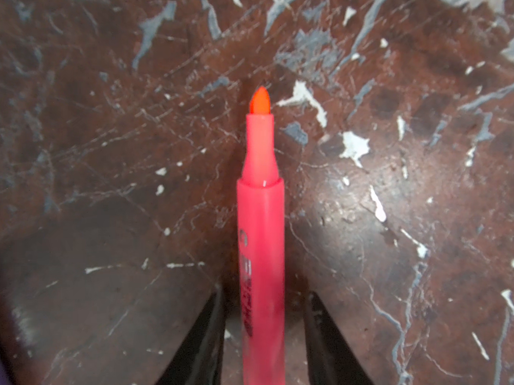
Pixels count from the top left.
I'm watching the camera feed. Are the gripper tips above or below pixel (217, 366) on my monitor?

above

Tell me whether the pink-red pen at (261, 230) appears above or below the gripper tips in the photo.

above

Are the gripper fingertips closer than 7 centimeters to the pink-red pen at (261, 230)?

yep

